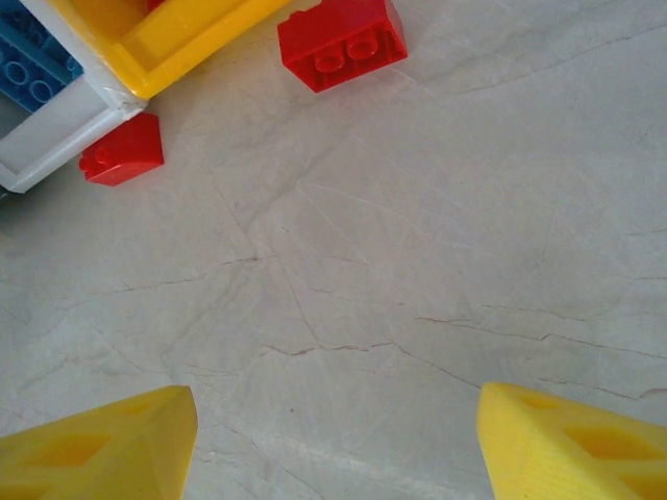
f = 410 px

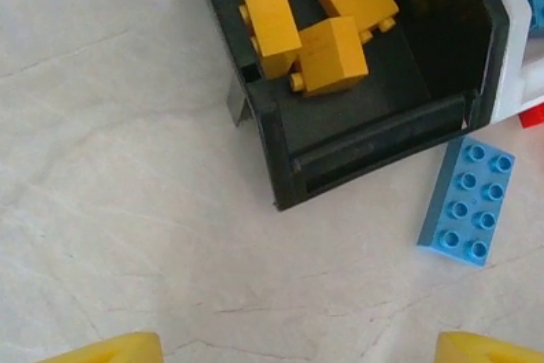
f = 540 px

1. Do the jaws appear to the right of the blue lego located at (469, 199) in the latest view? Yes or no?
no
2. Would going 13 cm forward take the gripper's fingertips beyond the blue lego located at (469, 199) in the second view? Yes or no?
no
